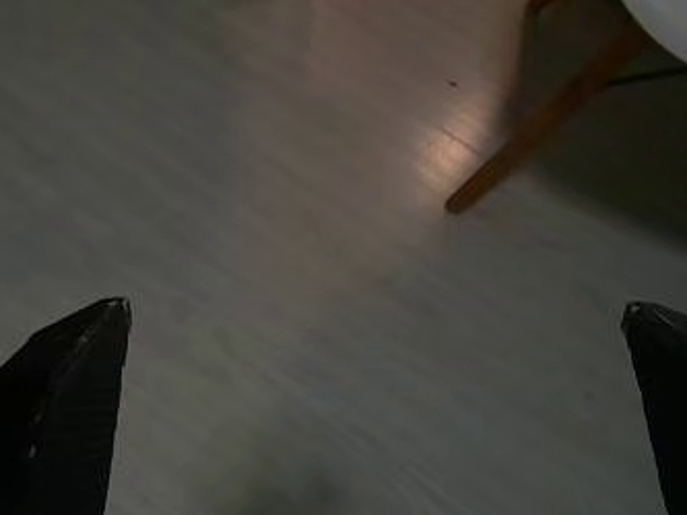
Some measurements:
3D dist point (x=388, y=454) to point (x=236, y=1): 55.5 cm.
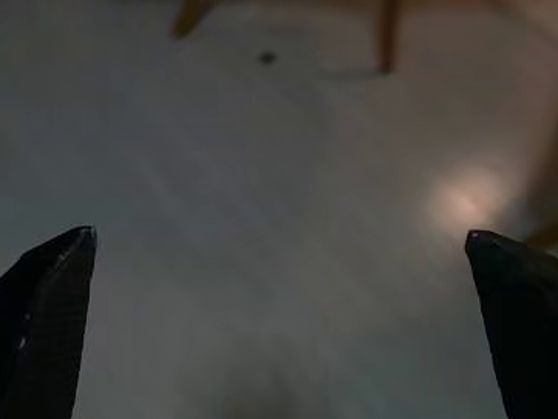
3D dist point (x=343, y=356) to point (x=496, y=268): 72.8 cm.
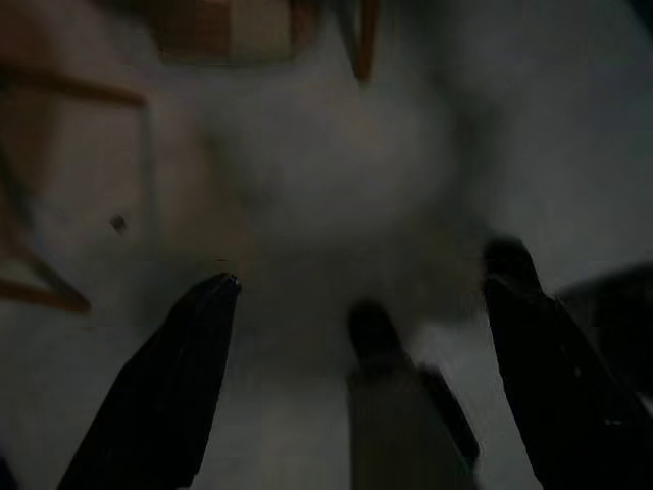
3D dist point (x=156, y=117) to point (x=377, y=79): 36.7 cm.
